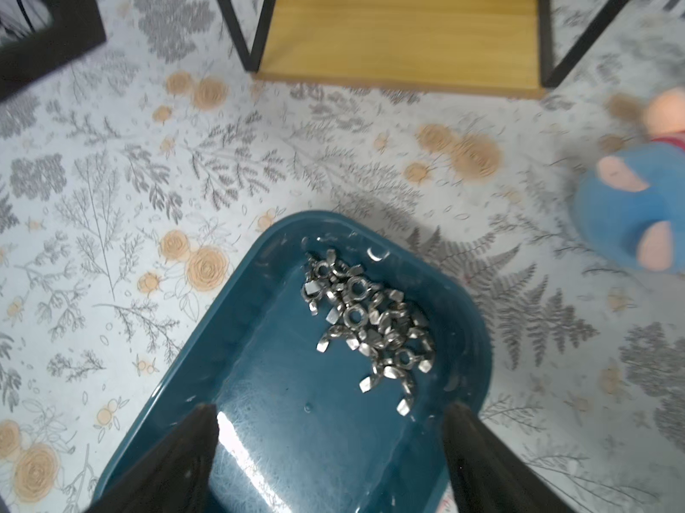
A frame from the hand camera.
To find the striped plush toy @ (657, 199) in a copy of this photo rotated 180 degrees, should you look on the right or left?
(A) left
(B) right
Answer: A
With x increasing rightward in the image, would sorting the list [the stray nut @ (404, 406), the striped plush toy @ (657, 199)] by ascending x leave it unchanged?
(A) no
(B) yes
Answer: B
